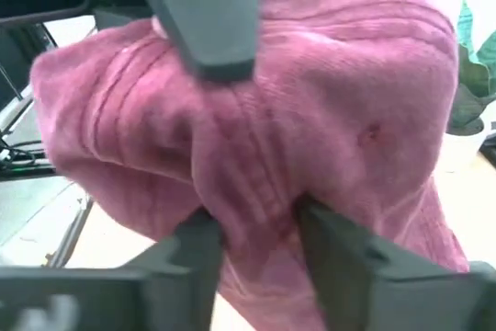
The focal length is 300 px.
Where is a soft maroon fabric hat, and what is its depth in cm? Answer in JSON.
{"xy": [172, 142], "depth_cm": 8.5}
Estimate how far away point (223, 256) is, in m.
0.10
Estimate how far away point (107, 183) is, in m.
0.10
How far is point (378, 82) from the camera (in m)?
0.08
